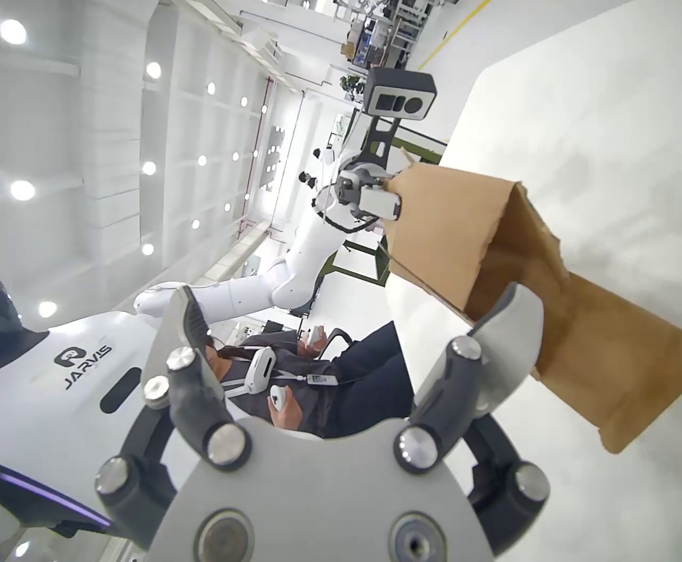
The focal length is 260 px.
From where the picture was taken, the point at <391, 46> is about 13.8 feet away.
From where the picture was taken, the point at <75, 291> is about 12.6 feet away.
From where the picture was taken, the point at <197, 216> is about 18.9 feet away.
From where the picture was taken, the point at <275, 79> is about 20.7 feet away.
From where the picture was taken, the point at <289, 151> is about 21.0 feet away.
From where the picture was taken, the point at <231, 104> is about 18.3 feet away.
